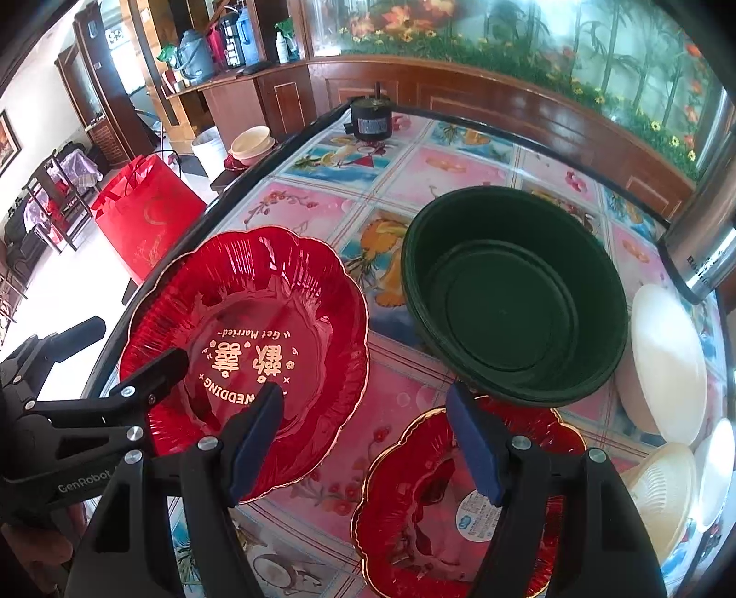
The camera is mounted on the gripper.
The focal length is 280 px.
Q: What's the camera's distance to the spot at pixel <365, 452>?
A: Around 17.3 cm.
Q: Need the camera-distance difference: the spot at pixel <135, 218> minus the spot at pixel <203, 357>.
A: Around 16.7 cm deeper.
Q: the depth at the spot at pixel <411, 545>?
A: Roughly 13.6 cm.
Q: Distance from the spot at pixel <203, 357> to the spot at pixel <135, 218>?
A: roughly 40.0 cm
